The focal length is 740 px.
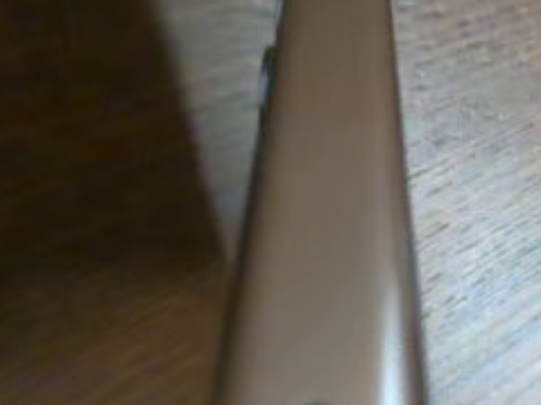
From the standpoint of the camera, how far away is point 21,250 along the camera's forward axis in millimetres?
87

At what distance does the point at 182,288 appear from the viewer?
10.4 centimetres

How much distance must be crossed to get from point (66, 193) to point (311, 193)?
0.039 meters

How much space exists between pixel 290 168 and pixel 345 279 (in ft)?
0.035

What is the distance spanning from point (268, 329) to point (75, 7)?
0.145ft

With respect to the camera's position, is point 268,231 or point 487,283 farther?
point 487,283

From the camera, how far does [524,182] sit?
145 millimetres

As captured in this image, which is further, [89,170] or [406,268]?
[89,170]

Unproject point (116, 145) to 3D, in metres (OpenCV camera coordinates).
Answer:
(-0.018, -0.007, 0.089)

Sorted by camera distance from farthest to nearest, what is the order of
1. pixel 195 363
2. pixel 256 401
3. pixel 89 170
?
pixel 195 363 → pixel 89 170 → pixel 256 401

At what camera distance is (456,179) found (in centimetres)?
13.1

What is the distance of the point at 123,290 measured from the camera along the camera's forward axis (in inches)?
3.85

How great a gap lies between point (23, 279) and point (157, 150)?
0.070 feet

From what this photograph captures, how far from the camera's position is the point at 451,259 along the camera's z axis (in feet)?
0.459

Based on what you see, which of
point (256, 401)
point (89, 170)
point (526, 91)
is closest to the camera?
point (256, 401)

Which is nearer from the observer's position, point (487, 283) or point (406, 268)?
point (406, 268)

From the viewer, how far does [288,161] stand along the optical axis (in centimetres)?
6.1

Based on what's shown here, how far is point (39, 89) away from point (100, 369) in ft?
0.131

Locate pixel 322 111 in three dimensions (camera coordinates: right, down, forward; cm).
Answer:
(0.5, -0.8, 6.3)

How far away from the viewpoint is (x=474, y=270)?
0.147m

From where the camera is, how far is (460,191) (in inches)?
5.25

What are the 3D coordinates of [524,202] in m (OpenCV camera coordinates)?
(0.053, 0.000, 0.148)

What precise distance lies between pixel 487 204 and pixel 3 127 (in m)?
0.093
